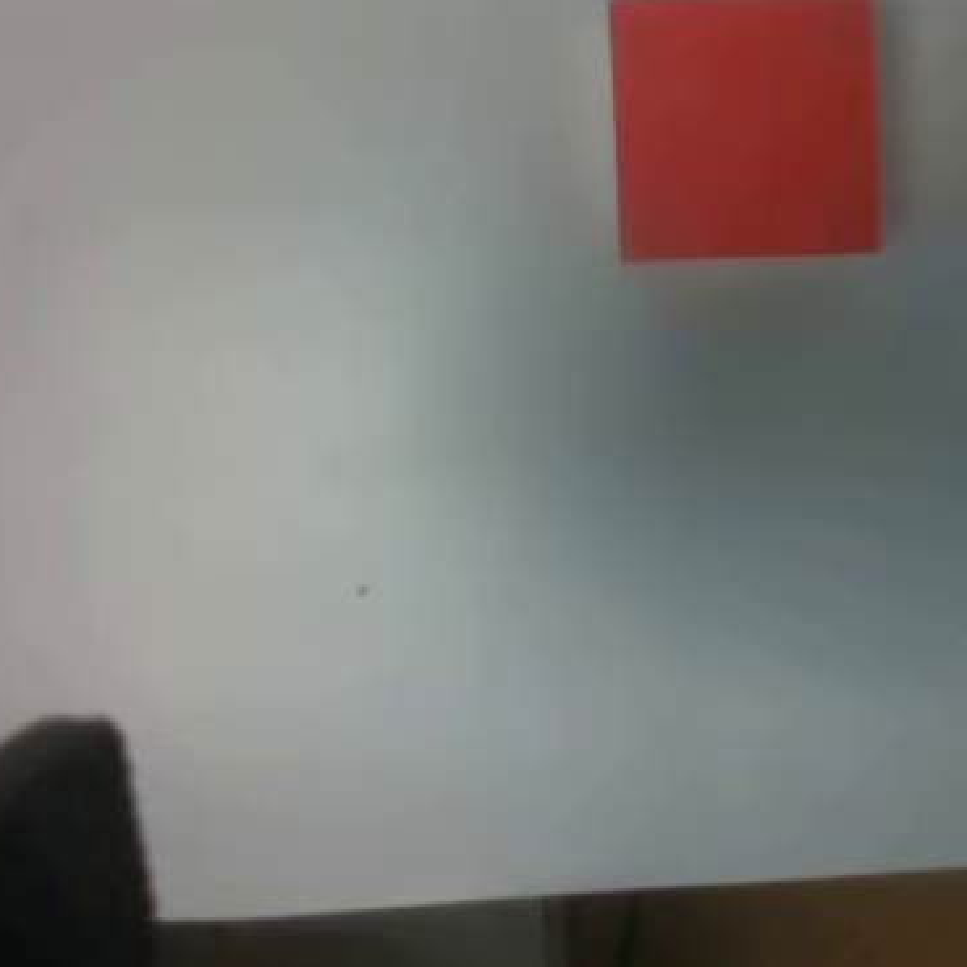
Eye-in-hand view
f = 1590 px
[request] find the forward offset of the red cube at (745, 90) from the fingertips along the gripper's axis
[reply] 13.4 centimeters.
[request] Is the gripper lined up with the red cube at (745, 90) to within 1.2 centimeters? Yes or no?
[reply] No.
